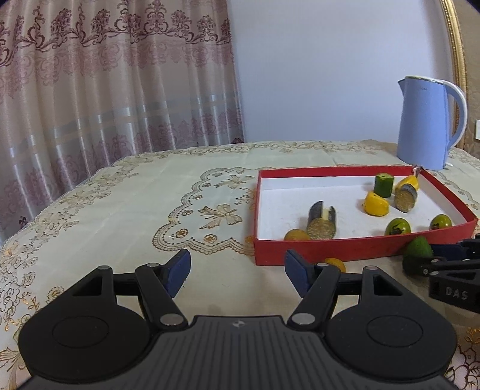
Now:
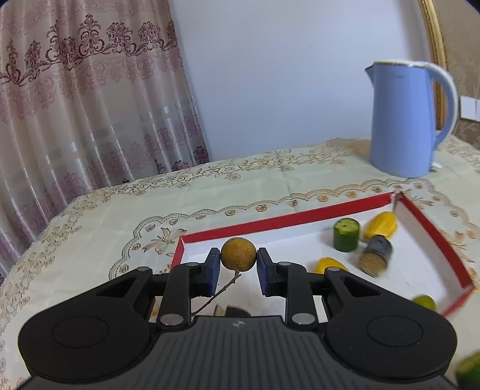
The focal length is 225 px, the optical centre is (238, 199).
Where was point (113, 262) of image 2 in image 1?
[184, 193]
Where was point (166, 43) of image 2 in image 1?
[219, 38]
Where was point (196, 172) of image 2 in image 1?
[251, 145]
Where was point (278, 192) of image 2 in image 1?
[326, 163]
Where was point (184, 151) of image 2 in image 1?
[224, 139]
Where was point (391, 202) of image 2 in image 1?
[414, 173]
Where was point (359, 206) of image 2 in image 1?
[391, 172]
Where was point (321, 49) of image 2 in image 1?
[359, 65]
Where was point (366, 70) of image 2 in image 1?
[399, 82]
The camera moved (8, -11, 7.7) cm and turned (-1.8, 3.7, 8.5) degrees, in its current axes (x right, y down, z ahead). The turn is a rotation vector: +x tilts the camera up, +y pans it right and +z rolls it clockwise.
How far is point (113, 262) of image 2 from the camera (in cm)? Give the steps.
Same point in image 1: (184, 193)
Lens distortion: too large to triangulate
Depth ≈ 31.9 cm
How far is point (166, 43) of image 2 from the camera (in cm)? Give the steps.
Same point in image 1: (219, 38)
Lens distortion: too large to triangulate
Depth ≈ 101.2 cm
